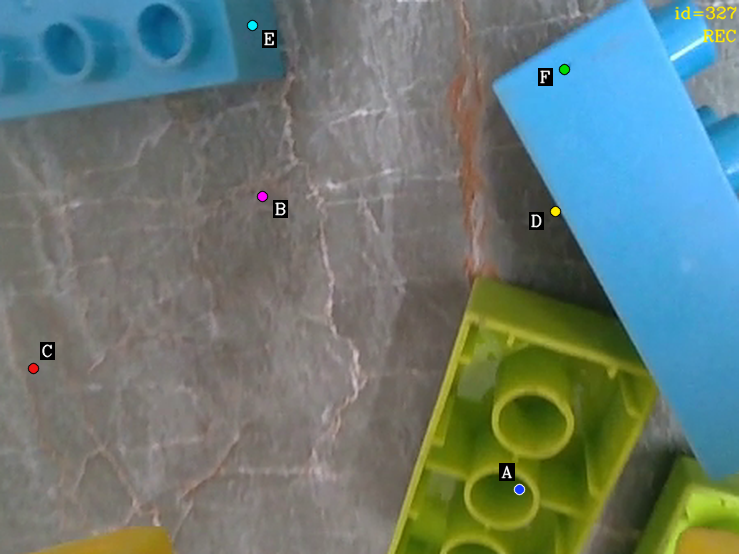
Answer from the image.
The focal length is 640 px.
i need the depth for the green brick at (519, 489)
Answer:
around 0.112 metres
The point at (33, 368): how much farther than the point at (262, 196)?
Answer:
around 0.028 metres
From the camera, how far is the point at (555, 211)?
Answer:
around 0.112 metres
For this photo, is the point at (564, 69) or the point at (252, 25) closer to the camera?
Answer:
the point at (564, 69)
